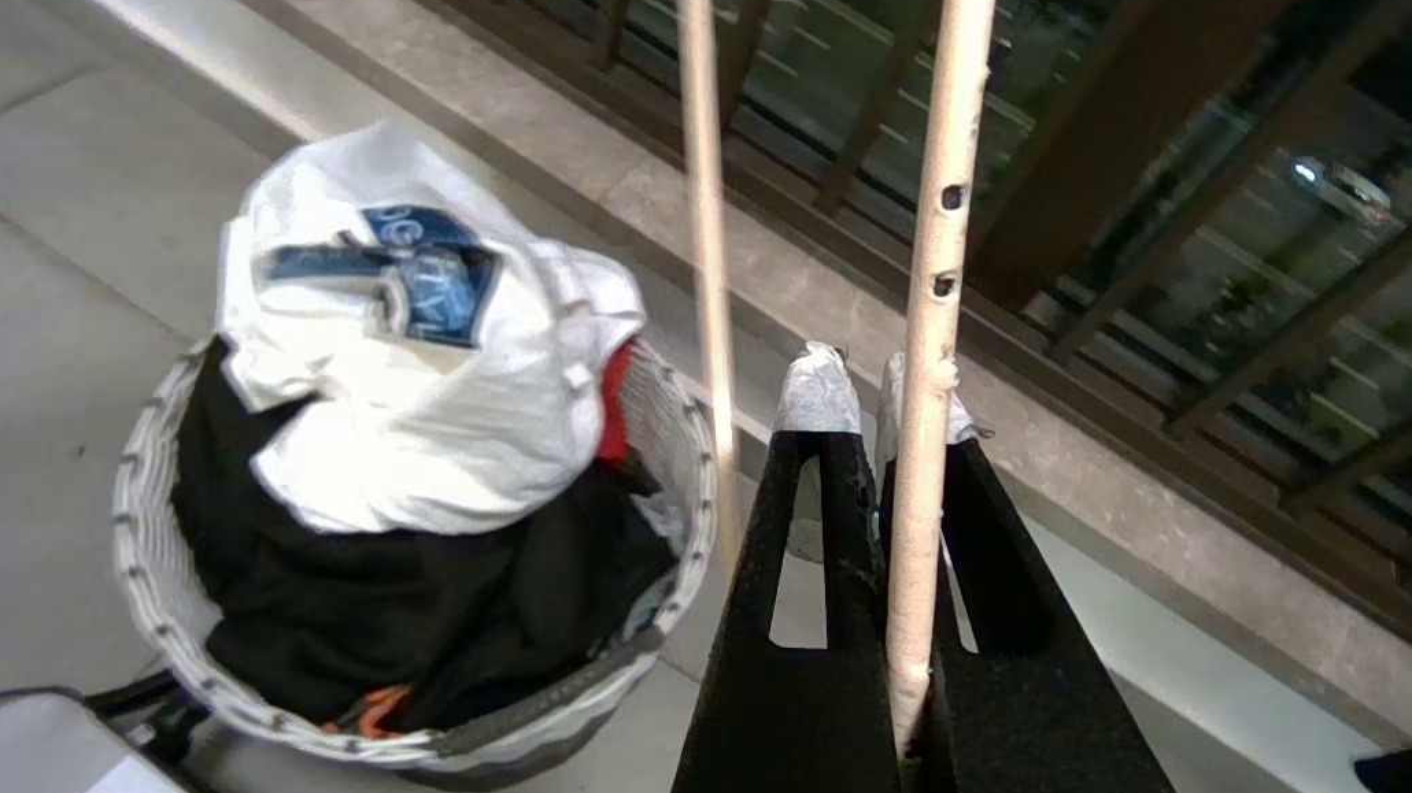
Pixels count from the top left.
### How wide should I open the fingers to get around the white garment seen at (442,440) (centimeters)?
26.4 centimeters

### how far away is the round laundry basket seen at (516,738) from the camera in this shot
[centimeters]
48.6 centimeters

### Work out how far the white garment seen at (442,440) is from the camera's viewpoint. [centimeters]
51.1 centimeters

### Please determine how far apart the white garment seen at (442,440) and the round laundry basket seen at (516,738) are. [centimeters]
17.3 centimeters

